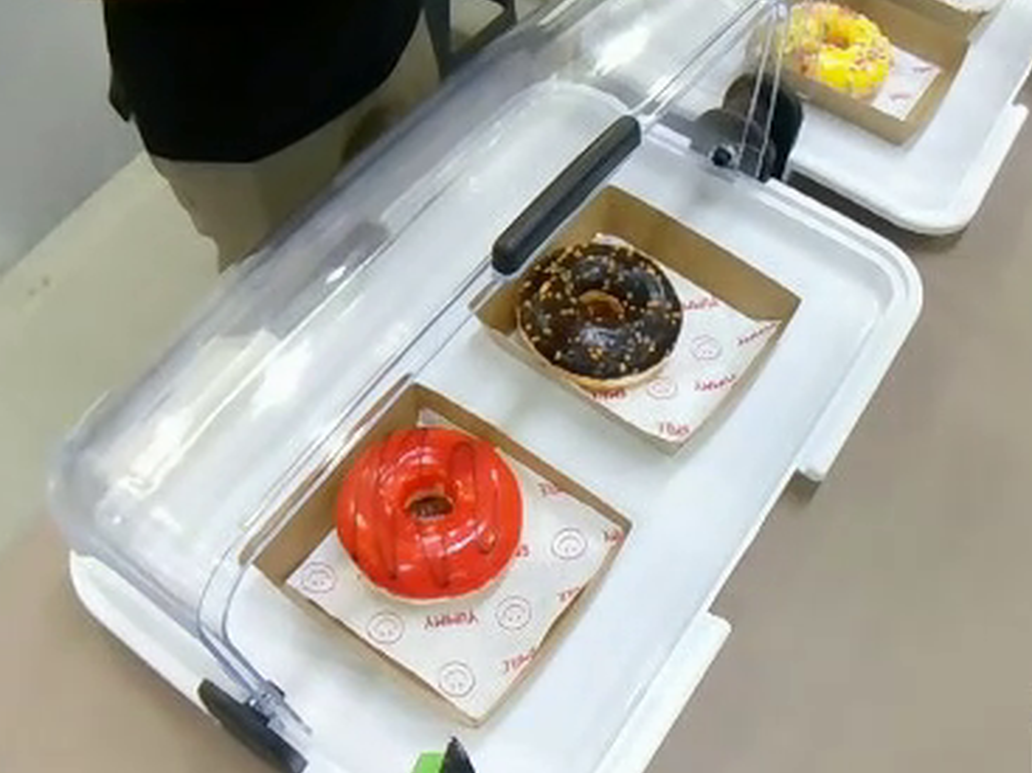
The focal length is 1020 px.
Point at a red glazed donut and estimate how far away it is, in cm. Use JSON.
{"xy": [428, 498], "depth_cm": 49.6}
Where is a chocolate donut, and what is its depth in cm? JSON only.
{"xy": [597, 307], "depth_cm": 56.8}
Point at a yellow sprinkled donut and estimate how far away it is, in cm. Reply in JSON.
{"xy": [833, 43], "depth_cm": 72.2}
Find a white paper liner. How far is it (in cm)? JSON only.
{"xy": [465, 647], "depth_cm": 48.4}
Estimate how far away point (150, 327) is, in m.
1.56
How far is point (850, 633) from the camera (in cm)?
52.5
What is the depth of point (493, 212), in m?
0.40
